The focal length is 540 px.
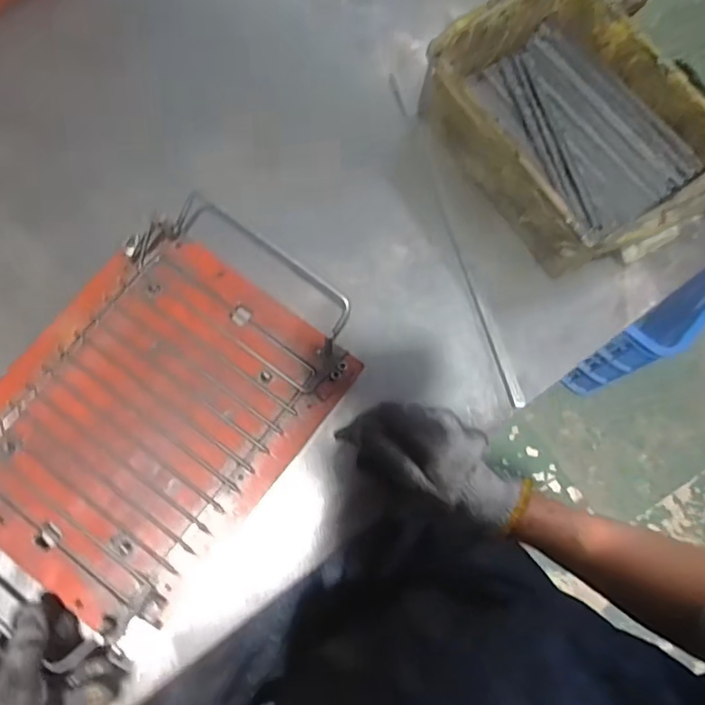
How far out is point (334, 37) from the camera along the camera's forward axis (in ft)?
1.968

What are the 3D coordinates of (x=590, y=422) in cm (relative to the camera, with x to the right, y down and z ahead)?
(51.0, 15.6, 121.2)

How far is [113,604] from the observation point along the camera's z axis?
15.85 inches

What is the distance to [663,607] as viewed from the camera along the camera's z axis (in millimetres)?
388

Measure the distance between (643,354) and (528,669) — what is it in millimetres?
884

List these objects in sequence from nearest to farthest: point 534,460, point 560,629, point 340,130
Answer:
point 560,629 < point 340,130 < point 534,460

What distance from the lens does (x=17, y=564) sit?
0.407 meters

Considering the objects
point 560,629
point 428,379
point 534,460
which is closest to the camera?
point 560,629

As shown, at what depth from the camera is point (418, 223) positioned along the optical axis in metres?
0.531

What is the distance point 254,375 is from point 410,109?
0.316 metres

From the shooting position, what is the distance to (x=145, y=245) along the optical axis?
0.480 meters

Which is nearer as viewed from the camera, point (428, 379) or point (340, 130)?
point (428, 379)

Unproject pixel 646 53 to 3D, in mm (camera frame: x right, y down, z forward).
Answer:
(261, -265, 530)

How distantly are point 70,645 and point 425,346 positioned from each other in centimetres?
37.7

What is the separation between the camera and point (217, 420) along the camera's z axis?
17.79 inches

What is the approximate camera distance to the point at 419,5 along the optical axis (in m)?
0.622

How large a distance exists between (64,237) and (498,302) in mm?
410

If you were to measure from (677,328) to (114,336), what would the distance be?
1.016 m

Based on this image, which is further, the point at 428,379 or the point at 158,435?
the point at 428,379

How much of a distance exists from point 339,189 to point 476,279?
159 millimetres

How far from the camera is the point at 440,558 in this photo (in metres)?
0.568

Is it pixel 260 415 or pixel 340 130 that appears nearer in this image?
pixel 260 415

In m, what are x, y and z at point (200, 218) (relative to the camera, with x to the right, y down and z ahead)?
(-0.144, -0.125, 0.512)
